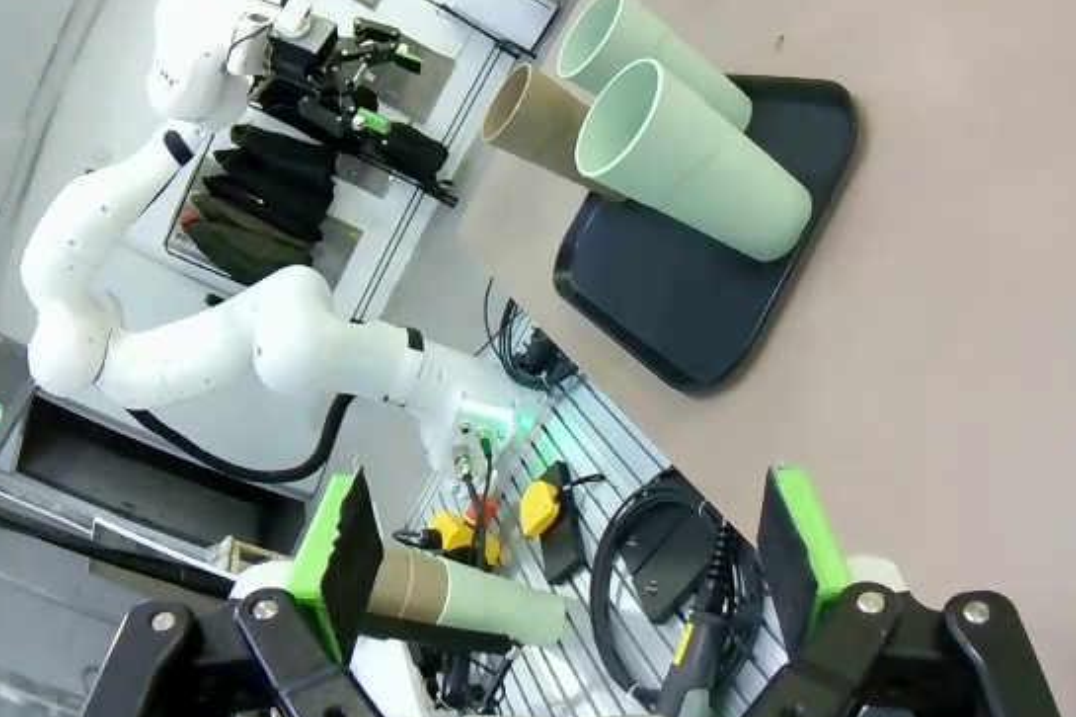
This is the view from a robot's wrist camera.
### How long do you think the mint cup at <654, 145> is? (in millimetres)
170 millimeters

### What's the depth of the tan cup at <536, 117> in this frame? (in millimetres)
629 millimeters

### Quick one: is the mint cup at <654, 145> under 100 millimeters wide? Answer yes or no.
yes

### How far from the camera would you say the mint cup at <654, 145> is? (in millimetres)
419 millimeters

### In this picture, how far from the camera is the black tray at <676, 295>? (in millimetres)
596 millimeters

